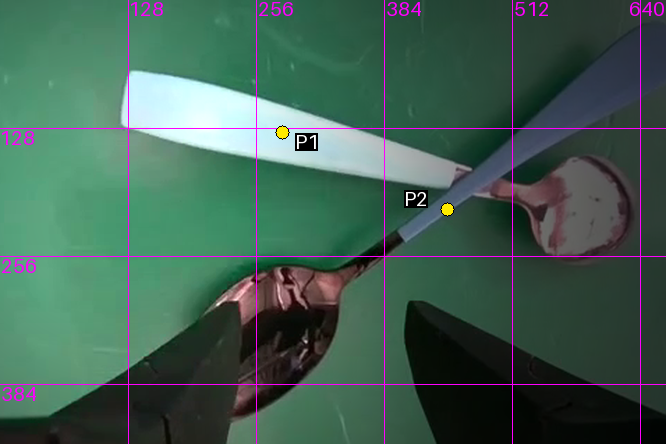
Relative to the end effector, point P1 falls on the left.
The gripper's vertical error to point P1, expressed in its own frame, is 39 mm up.
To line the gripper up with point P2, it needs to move 43 mm to the right.
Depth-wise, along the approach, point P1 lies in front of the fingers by 49 mm.
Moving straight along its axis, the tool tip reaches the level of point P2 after 54 mm.
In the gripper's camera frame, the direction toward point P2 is up.
